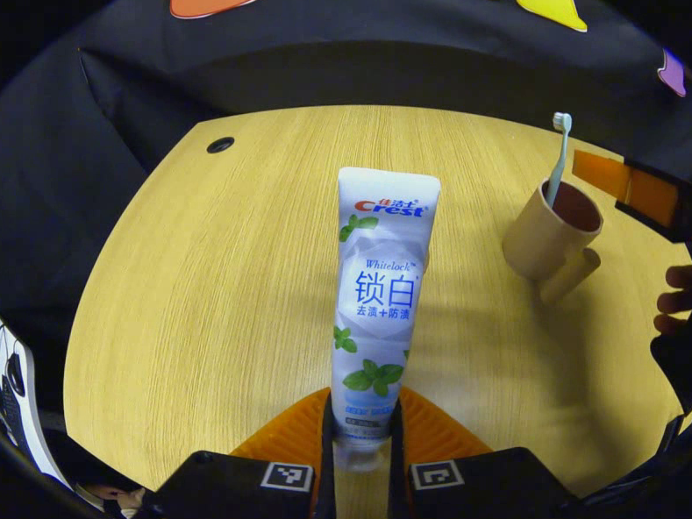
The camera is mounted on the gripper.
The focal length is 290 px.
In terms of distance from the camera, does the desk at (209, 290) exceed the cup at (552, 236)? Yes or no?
yes

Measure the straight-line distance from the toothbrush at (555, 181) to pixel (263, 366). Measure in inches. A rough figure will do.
roughly 12 in

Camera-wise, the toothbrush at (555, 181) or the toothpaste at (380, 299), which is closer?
the toothpaste

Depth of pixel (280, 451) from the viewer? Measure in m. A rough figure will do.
roughly 0.07 m

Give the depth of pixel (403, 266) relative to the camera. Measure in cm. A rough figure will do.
roughly 9 cm

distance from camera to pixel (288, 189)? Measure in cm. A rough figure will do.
roughly 34 cm

